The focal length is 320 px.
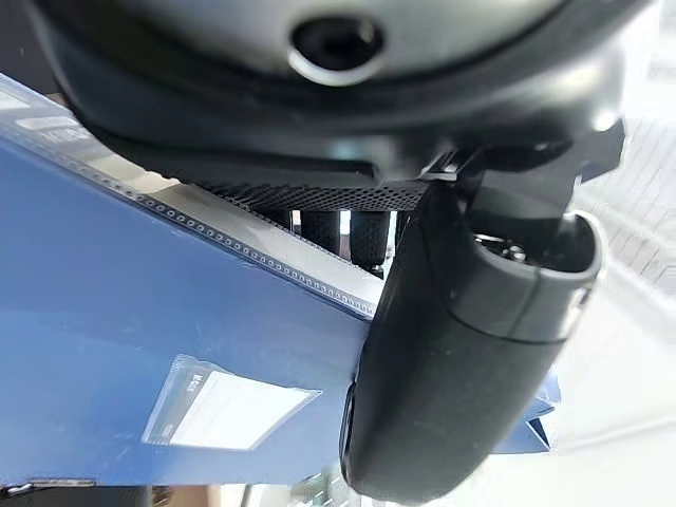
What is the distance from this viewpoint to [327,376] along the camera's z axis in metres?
0.12

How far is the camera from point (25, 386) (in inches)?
4.40

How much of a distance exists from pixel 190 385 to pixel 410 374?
9.6 cm

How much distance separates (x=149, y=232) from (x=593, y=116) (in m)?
0.09

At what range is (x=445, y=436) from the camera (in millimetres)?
73

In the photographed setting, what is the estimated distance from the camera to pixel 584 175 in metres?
0.06

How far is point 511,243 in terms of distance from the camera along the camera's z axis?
2.39 inches

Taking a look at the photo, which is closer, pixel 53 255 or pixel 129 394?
pixel 53 255

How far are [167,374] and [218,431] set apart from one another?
46 millimetres

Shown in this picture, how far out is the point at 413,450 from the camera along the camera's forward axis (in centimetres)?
7.7

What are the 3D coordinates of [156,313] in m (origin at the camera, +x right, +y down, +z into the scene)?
(-0.060, 0.014, 0.098)

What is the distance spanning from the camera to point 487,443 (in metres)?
0.07

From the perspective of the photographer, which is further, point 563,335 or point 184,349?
point 184,349

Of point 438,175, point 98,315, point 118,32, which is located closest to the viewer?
point 118,32

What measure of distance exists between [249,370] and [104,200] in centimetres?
7.1

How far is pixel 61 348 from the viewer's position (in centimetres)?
10.5

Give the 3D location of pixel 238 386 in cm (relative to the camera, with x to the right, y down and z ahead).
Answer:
(-4.5, 4.6, 12.5)

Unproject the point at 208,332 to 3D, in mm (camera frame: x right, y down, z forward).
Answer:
(-46, 21, 103)

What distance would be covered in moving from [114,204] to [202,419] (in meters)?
0.10

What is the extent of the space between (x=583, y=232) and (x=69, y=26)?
0.09m

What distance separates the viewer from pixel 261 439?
0.508 ft

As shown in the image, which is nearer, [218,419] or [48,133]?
[48,133]

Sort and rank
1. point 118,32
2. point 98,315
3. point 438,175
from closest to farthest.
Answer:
point 118,32 < point 438,175 < point 98,315
